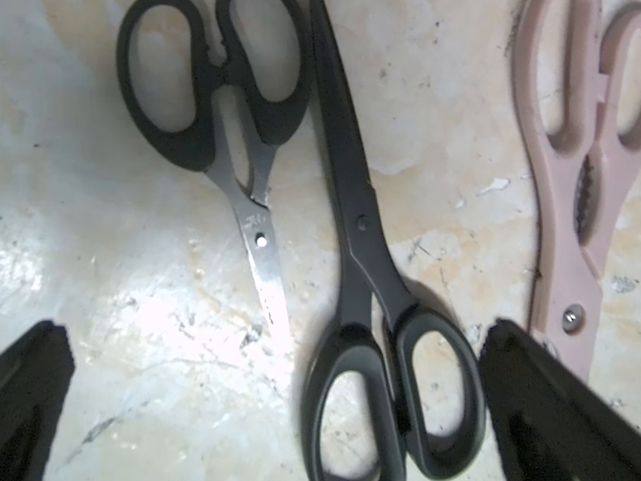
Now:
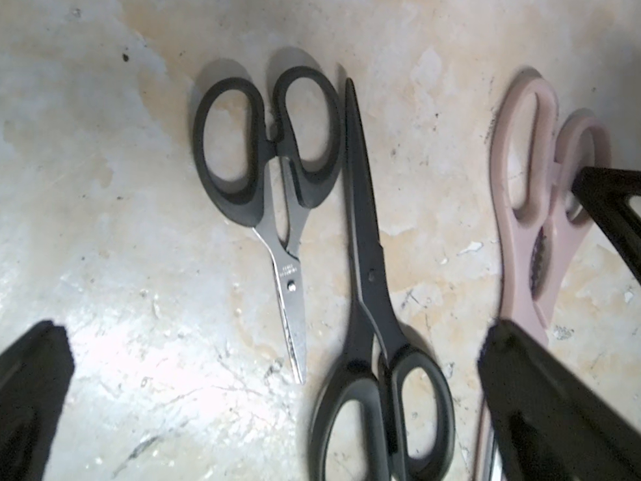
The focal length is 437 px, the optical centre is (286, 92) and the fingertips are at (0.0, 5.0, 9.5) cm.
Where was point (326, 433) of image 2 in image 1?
[318, 410]
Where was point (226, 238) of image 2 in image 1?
[175, 187]
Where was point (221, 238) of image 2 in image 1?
[169, 187]
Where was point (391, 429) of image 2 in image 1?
[401, 404]
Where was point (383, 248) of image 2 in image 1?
[376, 192]
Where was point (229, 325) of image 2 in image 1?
[189, 289]
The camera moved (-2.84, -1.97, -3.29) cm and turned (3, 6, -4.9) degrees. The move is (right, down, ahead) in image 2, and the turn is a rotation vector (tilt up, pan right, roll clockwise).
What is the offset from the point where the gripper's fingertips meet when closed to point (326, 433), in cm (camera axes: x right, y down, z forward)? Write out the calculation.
Match in image 1: (318, 410)
Lens distortion: small
With the camera's turn undone = (318, 410) rotated by (-3, -6, 4.9) degrees = (243, 446)
Disparity in x = 243 − 326 = -83 px
Pixels from centre = 243 − 286 = -43 px
Depth = (focal length × move right − pixels from centre × move ahead) ÷ disparity = (437 × (-2.84) − (-43) × (-3.29)) ÷ (-83) = (-1241.08 − 141.47) ÷ (-83) = -1382.55 ÷ (-83) = 16.7 cm
Right of the camera ≈ 1.5 cm
Down from the camera ≈ 12.2 cm
From the fingertips = (right, down, depth) − fingertips = (1.5, 12.2, 16.7) − (0.0, 5.0, 9.5) = (1.5, 7.2, 7.2) cm
Between the fingers? no
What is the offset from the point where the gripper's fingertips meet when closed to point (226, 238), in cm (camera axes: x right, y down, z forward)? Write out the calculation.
Match in image 1: (175, 187)
Lens distortion: small
With the camera's turn undone = (175, 187) rotated by (-3, -6, 4.9) degrees = (114, 203)
Disparity in x = 114 − 226 = -112 px
Pixels from centre = 114 − 286 = -172 px
Depth = (focal length × move right − pixels from centre × move ahead) ÷ disparity = (437 × (-2.84) − (-172) × (-3.29)) ÷ (-112) = (-1241.08 − 565.88) ÷ (-112) = -1806.96 ÷ (-112) = 16.1 cm
Right of the camera ≈ -2.2 cm
Down from the camera ≈ 5.0 cm
From the fingertips = (right, down, depth) − fingertips = (-2.2, 5.0, 16.1) − (0.0, 5.0, 9.5) = (-2.2, 0.0, 6.6) cm
Between the fingers? no
